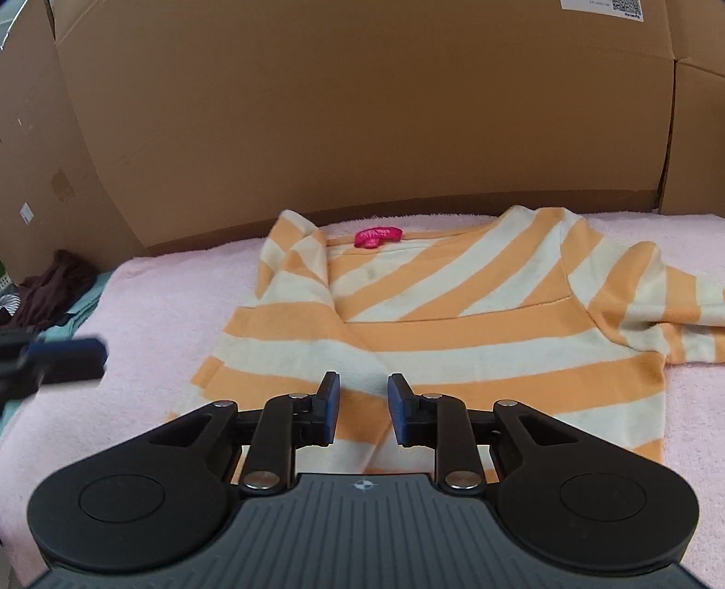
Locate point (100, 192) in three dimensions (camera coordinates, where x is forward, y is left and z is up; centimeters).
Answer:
(38.3, 38.9, 15.4)

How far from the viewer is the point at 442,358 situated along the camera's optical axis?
185 mm

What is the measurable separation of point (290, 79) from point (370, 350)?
0.763 ft

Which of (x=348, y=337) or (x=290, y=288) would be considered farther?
(x=290, y=288)

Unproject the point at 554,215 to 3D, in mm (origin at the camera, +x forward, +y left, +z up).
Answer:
(251, -161, 67)

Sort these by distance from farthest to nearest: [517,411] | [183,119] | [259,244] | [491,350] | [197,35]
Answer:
[259,244], [183,119], [197,35], [491,350], [517,411]

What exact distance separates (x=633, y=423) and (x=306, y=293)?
213 mm

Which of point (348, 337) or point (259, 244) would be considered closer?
point (348, 337)

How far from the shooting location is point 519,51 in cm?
19.8

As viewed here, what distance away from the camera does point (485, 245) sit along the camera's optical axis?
256mm

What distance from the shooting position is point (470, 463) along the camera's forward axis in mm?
62

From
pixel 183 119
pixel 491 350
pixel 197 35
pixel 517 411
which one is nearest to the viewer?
pixel 517 411

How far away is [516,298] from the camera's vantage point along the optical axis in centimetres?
20.4

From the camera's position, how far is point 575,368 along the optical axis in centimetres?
15.3

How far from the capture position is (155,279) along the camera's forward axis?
1.308 feet

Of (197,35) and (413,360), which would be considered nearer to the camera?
(413,360)

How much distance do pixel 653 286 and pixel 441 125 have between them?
0.209m

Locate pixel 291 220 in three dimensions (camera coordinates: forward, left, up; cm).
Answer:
(31.5, 6.7, 7.0)

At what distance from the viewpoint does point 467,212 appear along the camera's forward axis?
316 millimetres

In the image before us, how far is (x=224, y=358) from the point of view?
22.4 centimetres

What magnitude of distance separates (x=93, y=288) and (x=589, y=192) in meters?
0.766

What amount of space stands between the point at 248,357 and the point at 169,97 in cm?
27.7

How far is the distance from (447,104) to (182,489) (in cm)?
29.3
